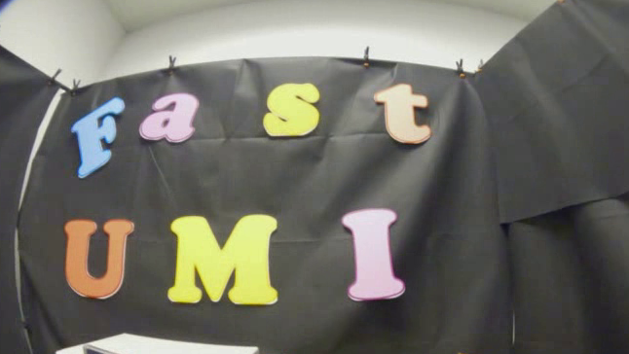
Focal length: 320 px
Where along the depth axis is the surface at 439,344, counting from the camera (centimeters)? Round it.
About 77 cm.
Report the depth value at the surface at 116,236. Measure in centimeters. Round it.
About 91 cm.
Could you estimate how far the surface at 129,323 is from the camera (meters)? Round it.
About 0.80 m.
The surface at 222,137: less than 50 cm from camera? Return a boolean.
False
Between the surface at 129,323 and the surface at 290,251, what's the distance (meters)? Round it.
About 0.63 m.
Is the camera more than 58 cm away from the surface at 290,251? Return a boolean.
True
